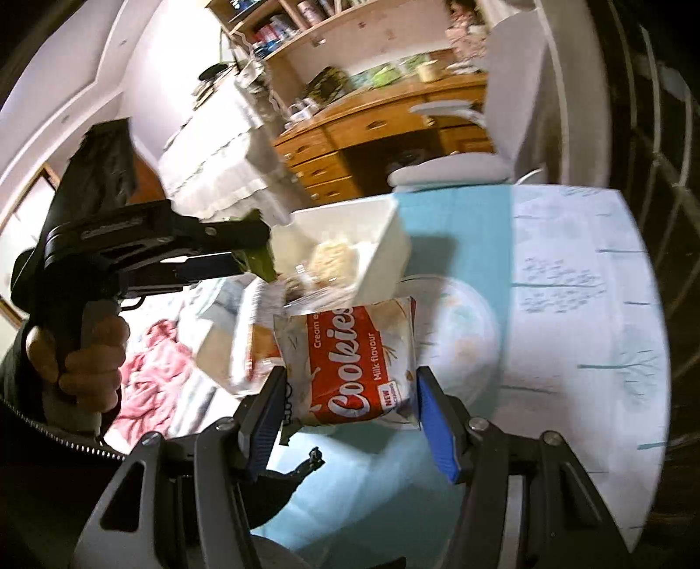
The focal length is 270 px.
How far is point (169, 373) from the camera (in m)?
0.716
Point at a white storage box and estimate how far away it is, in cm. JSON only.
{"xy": [372, 220], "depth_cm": 40.7}
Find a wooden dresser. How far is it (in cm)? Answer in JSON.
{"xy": [317, 149], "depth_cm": 114.2}
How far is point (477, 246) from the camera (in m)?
0.341
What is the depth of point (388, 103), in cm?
82.9
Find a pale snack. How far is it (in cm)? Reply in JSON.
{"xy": [348, 360], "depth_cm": 11.2}
